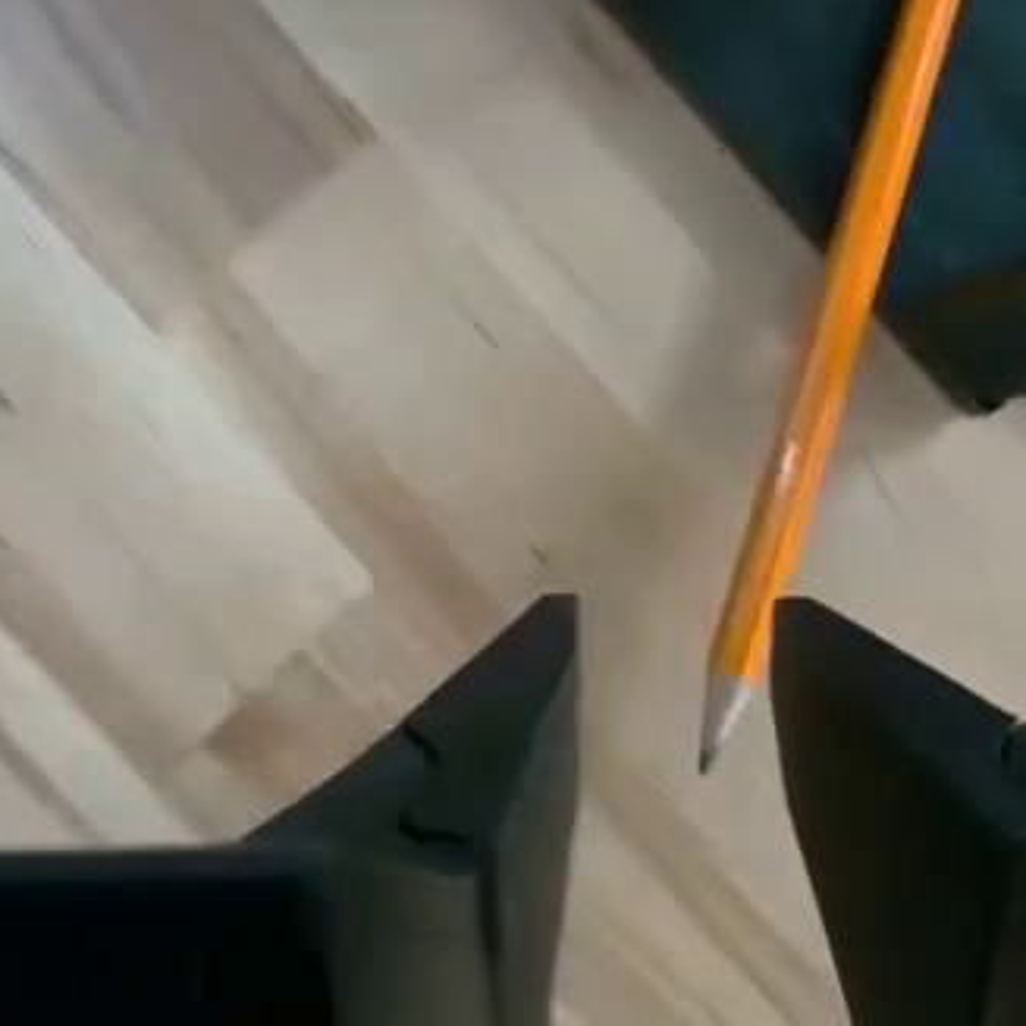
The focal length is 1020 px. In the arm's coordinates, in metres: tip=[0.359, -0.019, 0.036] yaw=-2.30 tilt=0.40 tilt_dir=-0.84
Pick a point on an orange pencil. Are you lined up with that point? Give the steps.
Orange pencil: at (785, 494)
Spot straight below the gripper: (651, 597)
Gap right in the picture ~ 0.017 m
Gap up in the picture ~ 0.015 m
Picture right, in the arm's axes = (cos(yaw), sin(yaw)) = (cos(-2.30), sin(-2.30)) = (-0.666, -0.746)
Picture up, in the arm's axes = (-sin(yaw), cos(yaw)) = (0.746, -0.666)
Move = gap right * picture right + gap up * picture up = 0.017 * (-0.666, -0.746) + 0.015 * (0.746, -0.666) = (0.000, -0.023) m
New position = tip + move = (0.359, -0.019) + (0.000, -0.023) = (0.359, -0.042) m
Distance to move = sqrt(0.000**2 + (-0.023)**2) = 0.023 m
Lined up (within 0.02 m)? 0.023 >= 0.02, so no
